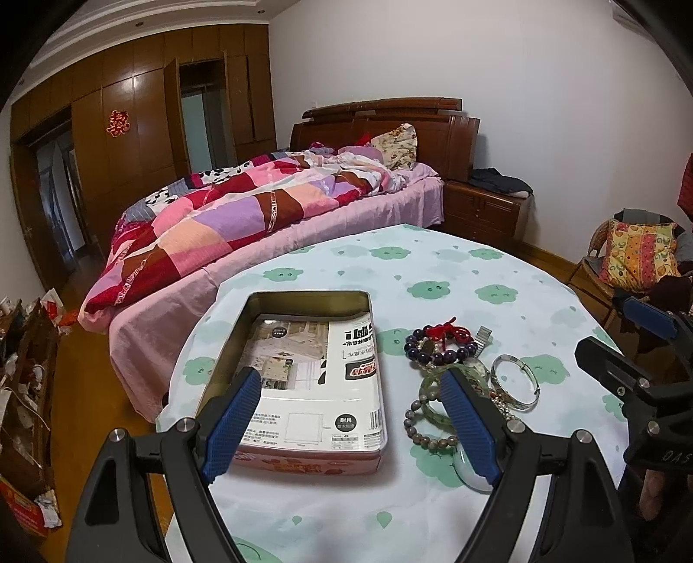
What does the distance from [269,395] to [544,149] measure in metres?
1.97

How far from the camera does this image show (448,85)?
1.39 metres

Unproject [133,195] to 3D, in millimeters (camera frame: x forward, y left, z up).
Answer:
(2063, 2401, 1152)

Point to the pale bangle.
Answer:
(469, 474)

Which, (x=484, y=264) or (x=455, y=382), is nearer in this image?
(x=455, y=382)

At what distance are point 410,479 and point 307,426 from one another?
10.0cm

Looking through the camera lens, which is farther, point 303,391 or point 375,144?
point 375,144

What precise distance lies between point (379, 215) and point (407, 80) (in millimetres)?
1432

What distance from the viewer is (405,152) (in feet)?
5.14

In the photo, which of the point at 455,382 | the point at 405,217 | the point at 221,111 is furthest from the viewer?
the point at 221,111

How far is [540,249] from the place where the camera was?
1.53 m

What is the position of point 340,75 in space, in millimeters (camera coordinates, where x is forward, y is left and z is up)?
(1933, 89, 2195)

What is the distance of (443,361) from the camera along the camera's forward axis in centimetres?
24.7

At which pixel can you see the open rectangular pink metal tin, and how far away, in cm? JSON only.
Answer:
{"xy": [302, 381], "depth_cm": 25.8}

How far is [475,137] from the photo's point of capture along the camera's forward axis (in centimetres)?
138.0

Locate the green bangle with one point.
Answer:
(429,413)

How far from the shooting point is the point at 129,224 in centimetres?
112.6

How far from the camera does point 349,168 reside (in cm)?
140.2

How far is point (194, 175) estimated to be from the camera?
1.71 metres

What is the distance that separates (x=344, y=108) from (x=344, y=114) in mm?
68
